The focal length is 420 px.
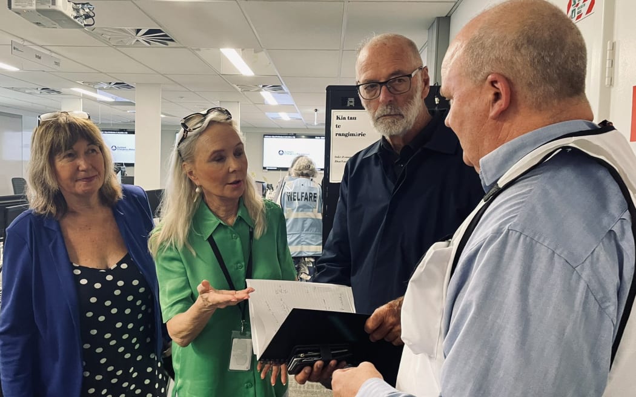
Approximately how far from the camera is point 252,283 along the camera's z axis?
109cm

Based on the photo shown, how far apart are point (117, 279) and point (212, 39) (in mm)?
3296

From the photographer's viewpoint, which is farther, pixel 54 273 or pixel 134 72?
pixel 134 72

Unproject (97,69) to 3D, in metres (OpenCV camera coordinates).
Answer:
(-2.98, -1.75, 5.61)

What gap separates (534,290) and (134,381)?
4.57ft

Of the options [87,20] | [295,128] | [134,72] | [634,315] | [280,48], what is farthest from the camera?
[295,128]

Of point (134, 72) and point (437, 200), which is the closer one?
point (437, 200)

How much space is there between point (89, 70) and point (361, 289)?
579 cm

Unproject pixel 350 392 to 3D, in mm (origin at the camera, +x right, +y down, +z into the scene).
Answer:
(58, 345, 739)

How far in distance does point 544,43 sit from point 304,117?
9.98 metres

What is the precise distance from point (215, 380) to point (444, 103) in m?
1.76

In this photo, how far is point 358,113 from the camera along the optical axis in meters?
2.86

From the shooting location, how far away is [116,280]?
1408 mm

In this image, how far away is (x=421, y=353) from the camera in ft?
2.23

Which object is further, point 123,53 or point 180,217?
point 123,53

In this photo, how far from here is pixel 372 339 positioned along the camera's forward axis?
101 centimetres

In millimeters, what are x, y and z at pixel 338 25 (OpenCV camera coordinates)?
(183, -1513, 3641)

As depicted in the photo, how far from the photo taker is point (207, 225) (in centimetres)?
131

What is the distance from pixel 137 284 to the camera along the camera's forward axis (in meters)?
1.45

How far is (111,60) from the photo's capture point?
5105 millimetres

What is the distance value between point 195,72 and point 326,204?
3.83 metres

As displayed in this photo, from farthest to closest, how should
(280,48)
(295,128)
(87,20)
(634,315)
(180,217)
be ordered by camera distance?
1. (295,128)
2. (280,48)
3. (87,20)
4. (180,217)
5. (634,315)

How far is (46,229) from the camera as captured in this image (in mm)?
1374
